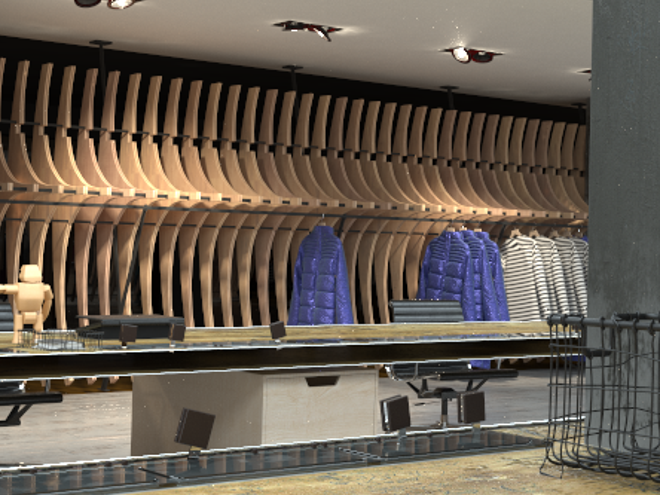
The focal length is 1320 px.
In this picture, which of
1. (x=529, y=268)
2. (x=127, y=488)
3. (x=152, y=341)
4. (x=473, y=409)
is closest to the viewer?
(x=127, y=488)

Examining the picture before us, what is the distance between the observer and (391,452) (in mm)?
2464

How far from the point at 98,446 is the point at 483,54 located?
480cm

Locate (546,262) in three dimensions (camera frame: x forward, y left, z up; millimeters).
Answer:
(12154, -2012, -140)

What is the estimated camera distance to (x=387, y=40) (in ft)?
33.6

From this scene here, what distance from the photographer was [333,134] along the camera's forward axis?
11917mm

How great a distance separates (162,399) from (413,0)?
12.0ft

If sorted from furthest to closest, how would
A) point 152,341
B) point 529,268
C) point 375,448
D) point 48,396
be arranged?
1. point 529,268
2. point 48,396
3. point 152,341
4. point 375,448

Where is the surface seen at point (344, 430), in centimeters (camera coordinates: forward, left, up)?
(553, -6, -76)

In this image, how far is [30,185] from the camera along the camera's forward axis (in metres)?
9.50

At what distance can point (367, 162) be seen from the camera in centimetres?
1209

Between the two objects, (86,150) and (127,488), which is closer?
(127,488)

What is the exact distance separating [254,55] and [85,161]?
176cm

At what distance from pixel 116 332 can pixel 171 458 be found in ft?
10.0

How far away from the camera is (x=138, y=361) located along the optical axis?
5401 mm

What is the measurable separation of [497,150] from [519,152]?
0.23 meters

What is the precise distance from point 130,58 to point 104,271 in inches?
111

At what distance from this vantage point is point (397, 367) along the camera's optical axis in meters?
7.44

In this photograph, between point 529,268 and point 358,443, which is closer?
point 358,443

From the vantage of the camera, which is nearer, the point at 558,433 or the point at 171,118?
the point at 558,433

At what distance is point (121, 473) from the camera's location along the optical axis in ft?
7.27

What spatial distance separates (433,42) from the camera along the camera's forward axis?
402 inches

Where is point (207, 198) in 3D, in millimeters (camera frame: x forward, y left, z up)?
(10380, 944, 383)
